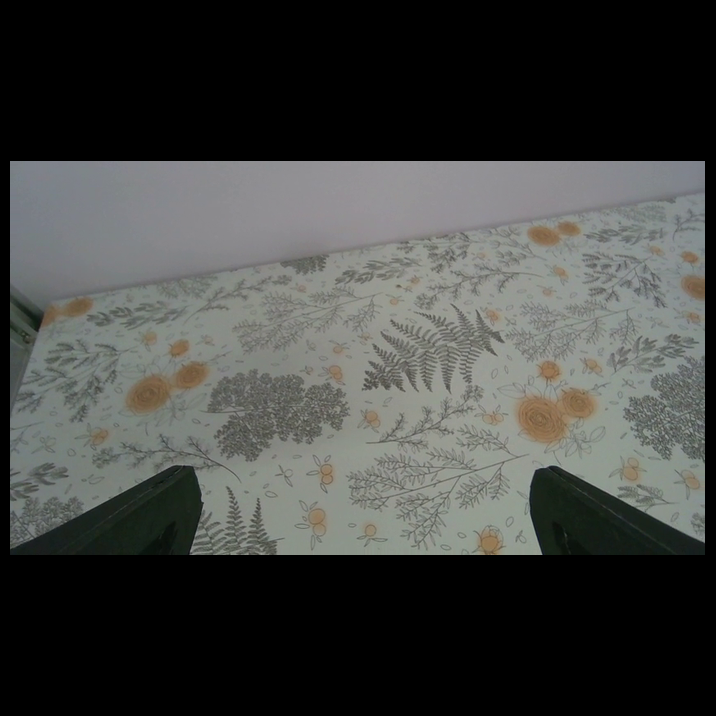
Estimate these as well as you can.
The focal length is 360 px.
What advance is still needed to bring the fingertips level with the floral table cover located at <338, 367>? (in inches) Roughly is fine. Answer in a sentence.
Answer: The approach depth from the fingertips to the floral table cover located at <338, 367> is about 9in.
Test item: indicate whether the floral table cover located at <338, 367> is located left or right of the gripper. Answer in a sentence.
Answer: From the hand's current position, the floral table cover located at <338, 367> is to the left.
